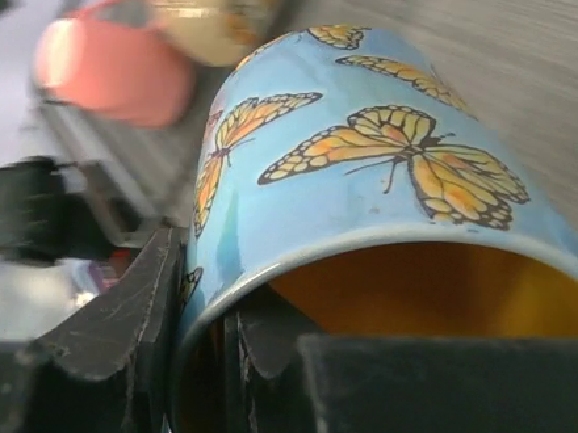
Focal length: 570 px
- Which of pixel (x=184, y=305) and the pink cup at (x=107, y=72) is at the front, depth-wise?
- pixel (x=184, y=305)
- If you measured from the camera, would pixel (x=432, y=112) or pixel (x=556, y=412) be closer?
- pixel (x=556, y=412)
- i need the depth for pixel (x=336, y=323)
- roughly 6.0 inches
- For pixel (x=238, y=196) and pixel (x=159, y=242), whose distance to the camera is larger?
- pixel (x=159, y=242)
- What's the as-the-crow-flies distance from pixel (x=184, y=305) to the pink cup at (x=107, y=72)?
- roughly 14.3 inches
- How far is pixel (x=86, y=165) from me, looking through this camera?
- roughly 23.8 inches
